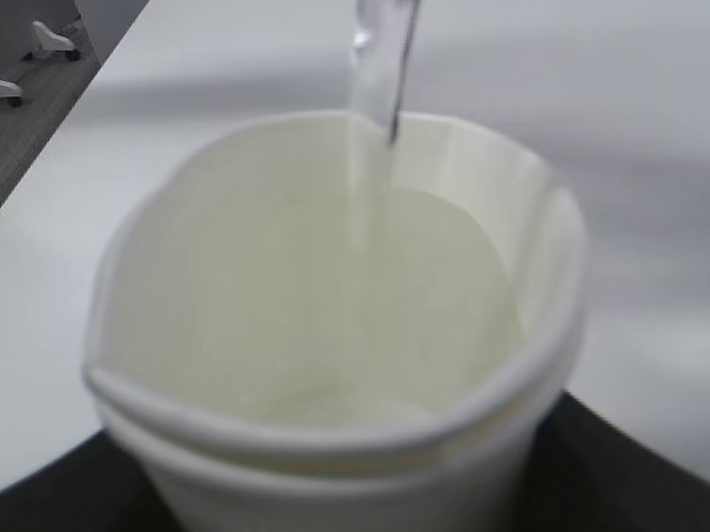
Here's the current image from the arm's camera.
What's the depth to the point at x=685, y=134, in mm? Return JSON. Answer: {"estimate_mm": 337}
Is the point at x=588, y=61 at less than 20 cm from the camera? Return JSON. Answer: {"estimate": false}
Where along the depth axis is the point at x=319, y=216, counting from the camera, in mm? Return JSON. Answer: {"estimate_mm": 117}
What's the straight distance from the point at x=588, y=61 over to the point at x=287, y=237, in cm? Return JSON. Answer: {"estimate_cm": 37.9}
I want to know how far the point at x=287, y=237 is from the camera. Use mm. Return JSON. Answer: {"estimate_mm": 116}
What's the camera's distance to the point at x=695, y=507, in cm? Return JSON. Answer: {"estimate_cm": 6.3}
